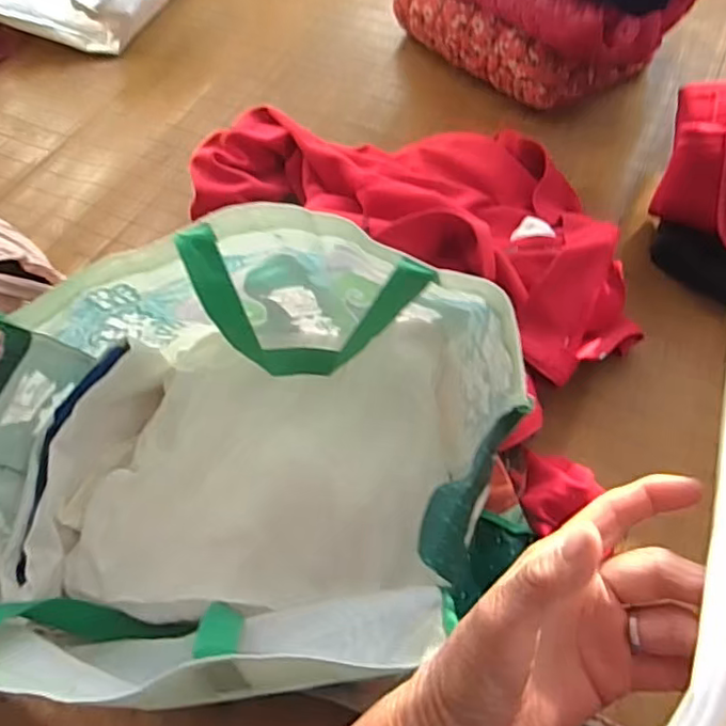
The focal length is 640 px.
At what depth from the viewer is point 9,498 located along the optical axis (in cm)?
51.5

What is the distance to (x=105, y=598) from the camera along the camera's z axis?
49.2 centimetres

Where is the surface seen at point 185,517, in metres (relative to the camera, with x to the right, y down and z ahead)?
(-0.133, 0.116, 0.509)

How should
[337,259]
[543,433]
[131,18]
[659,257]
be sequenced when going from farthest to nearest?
1. [131,18]
2. [659,257]
3. [543,433]
4. [337,259]

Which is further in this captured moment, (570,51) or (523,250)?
(570,51)

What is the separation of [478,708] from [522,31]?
0.865 metres

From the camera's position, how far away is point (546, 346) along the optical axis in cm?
65.8

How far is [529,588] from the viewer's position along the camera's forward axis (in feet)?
0.784

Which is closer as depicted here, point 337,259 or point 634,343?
point 337,259

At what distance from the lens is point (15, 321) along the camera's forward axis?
0.442 metres

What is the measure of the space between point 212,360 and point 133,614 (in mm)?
206

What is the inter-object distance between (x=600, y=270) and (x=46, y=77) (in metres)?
0.926

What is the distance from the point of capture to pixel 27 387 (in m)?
0.487

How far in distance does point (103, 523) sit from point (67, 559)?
0.036 metres

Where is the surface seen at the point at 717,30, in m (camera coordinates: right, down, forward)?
(0.597, -0.559, 1.011)

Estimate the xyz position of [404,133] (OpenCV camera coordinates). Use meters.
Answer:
(0.065, -0.344, 0.944)

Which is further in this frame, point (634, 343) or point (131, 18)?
point (131, 18)

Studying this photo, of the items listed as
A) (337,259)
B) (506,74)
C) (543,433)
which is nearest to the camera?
(337,259)

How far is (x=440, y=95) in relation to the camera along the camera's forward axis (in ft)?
3.161

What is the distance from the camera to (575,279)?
661 millimetres

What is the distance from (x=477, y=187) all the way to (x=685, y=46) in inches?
20.91

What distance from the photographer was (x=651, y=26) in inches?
32.74

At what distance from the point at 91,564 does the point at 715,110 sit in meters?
0.814
